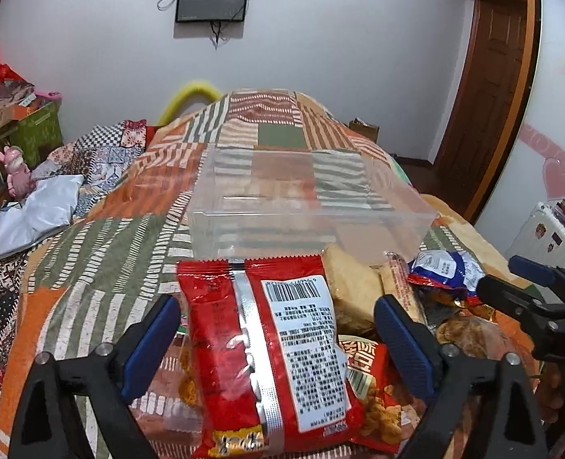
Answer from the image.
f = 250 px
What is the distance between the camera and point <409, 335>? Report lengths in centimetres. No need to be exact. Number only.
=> 8
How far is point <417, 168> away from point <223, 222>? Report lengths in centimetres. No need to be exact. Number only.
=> 247
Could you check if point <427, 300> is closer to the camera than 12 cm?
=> nope
